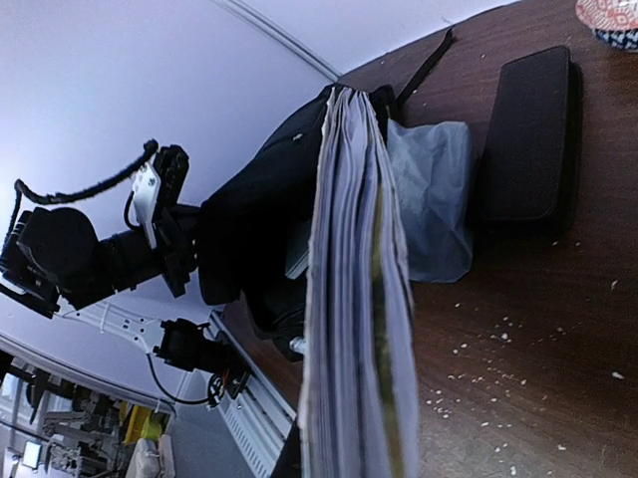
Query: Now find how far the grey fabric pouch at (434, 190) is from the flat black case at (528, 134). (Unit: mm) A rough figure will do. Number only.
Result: 111
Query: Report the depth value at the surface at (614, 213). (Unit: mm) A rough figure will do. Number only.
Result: 206
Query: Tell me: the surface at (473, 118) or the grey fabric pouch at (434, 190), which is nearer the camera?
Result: grey fabric pouch at (434, 190)
